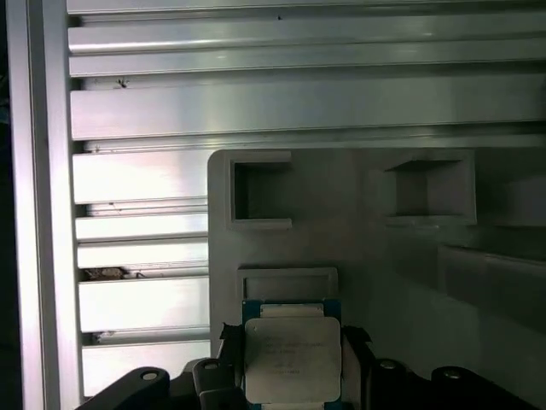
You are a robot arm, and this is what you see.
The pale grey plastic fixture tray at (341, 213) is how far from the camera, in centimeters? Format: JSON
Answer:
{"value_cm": 20.8}
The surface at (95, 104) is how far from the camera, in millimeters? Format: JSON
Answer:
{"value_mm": 212}
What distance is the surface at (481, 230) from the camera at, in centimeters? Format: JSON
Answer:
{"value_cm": 21.0}
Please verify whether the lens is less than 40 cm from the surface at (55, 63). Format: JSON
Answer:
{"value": true}
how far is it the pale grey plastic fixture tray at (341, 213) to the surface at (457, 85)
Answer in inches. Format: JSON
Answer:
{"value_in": 4.5}
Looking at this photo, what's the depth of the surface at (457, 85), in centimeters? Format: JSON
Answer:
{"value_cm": 21.7}
